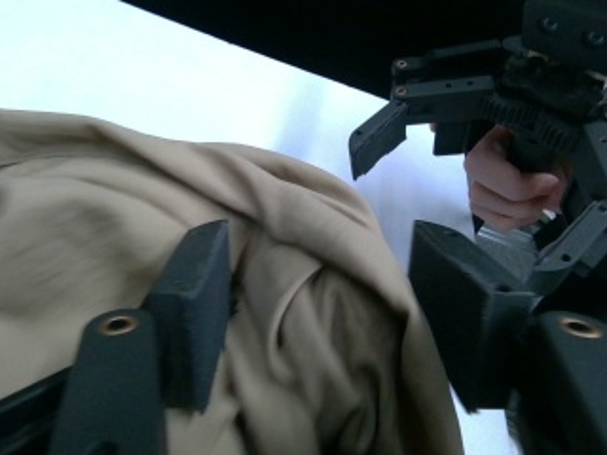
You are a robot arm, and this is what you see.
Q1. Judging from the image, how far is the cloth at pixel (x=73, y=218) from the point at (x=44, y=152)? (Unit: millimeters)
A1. Roughly 42 millimeters in a straight line.

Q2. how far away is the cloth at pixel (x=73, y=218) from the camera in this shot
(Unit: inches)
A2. The depth is 5.6 inches.

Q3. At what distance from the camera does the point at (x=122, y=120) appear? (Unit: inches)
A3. Approximately 11.7 inches.

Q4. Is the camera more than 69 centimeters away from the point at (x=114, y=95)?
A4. no

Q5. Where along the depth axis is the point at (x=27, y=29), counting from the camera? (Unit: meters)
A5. Maybe 0.322 meters.

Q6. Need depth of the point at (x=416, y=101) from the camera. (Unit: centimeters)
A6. Around 21.1 centimeters.

